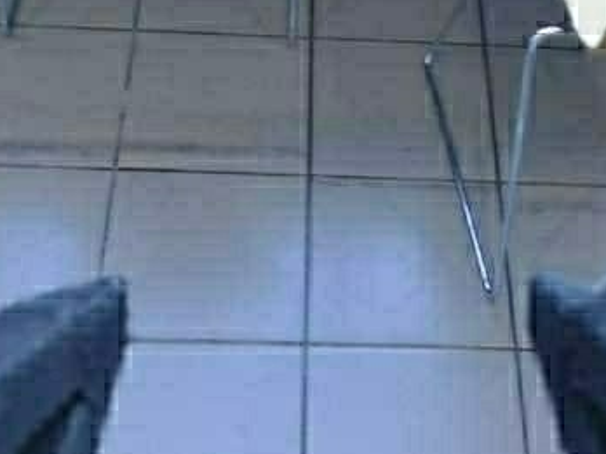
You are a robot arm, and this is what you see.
> distance from camera to the spot at x=505, y=355? Reply in plain English.
The spot at x=505, y=355 sits 1.48 m from the camera.
> How big is the depth gap between the spot at x=345, y=46 and the spot at x=127, y=446? Reply in plain English.
The distance from the camera to the spot at x=345, y=46 exceeds that to the spot at x=127, y=446 by 0.38 m.
> Please report the distance between the lens and the spot at x=523, y=2. Reply in plain English.
Seen from the camera, the spot at x=523, y=2 lies at a depth of 1.85 m.
> From this vantage point, how far off is the spot at x=462, y=93? Reply in plain English.
The depth of the spot at x=462, y=93 is 1.73 m.
